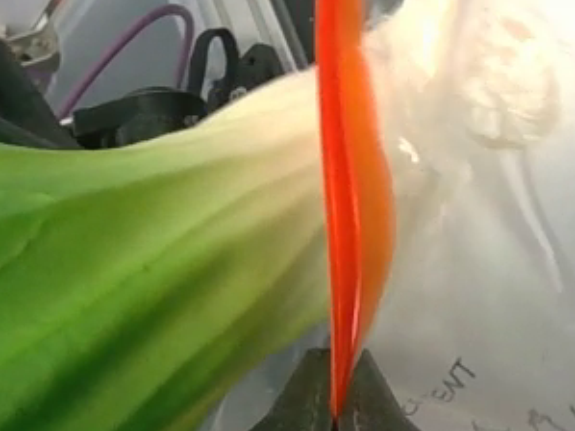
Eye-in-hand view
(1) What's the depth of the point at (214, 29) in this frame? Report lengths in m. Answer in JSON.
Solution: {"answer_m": 0.599}
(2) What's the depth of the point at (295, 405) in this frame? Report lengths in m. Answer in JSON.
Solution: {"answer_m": 0.112}
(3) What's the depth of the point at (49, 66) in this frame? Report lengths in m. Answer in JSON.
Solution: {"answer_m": 0.800}
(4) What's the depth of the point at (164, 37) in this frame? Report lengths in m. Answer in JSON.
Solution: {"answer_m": 0.673}
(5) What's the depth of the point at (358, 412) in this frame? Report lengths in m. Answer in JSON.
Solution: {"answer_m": 0.108}
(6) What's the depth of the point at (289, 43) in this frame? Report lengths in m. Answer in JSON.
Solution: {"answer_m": 0.571}
